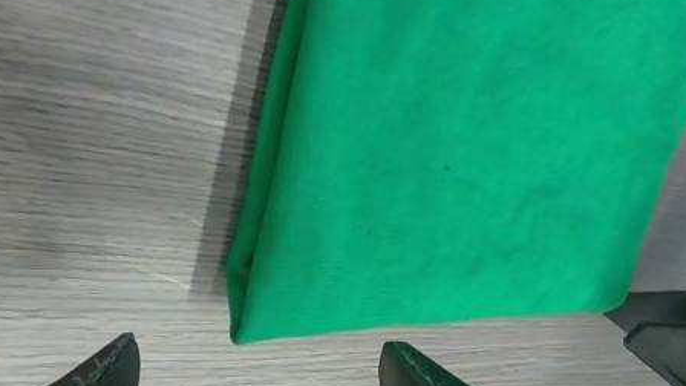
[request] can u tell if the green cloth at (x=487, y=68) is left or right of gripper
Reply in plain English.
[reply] Pretty sure it's right.
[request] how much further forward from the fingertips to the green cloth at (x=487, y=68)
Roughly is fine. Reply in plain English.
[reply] 9 centimeters in the pointing direction.
